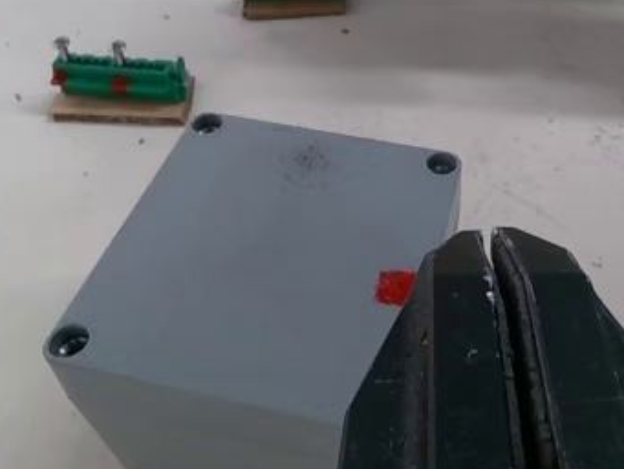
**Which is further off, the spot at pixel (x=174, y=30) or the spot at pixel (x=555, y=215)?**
The spot at pixel (x=174, y=30).

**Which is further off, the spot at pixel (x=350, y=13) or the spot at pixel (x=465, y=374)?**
The spot at pixel (x=350, y=13).

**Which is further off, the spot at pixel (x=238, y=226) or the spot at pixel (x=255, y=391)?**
The spot at pixel (x=238, y=226).

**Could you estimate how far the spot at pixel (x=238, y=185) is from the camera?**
About 17.7 cm.

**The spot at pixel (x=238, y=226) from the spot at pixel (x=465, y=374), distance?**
About 10.9 cm.

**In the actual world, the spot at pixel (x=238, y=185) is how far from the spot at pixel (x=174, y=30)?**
About 16.2 cm.

